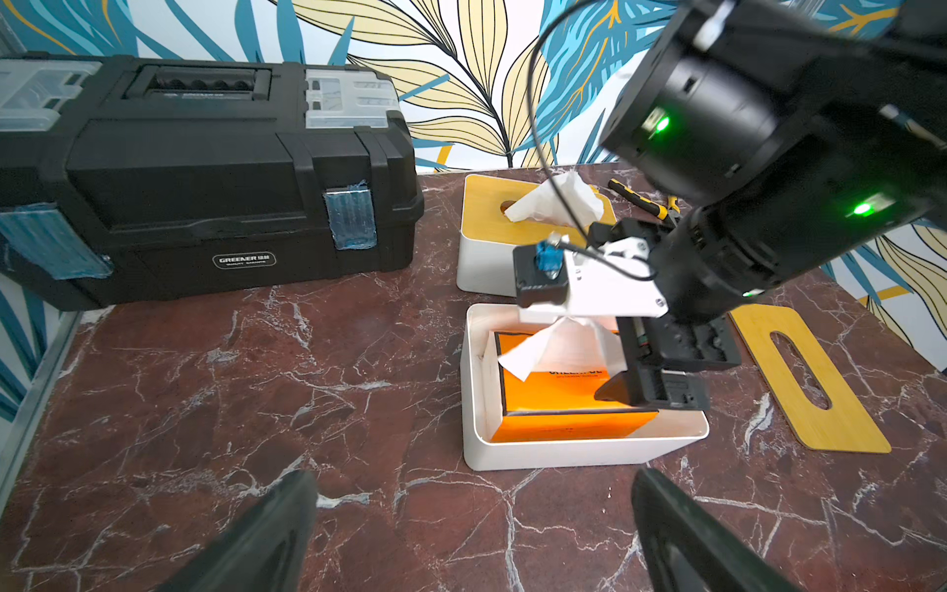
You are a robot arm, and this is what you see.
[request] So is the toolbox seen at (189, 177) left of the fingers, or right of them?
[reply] left
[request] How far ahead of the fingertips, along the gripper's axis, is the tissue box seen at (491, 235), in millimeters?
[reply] 324
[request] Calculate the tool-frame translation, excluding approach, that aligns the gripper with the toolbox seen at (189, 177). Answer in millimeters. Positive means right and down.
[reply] [-252, -42]
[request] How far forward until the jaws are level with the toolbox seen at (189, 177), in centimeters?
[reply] 24.5
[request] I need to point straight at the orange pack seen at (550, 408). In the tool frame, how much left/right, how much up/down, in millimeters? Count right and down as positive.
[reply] [+67, +122]
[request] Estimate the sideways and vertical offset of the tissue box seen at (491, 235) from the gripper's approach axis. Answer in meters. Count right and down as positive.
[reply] [+0.023, +0.033]
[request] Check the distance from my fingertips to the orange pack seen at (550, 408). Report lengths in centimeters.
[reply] 20.6
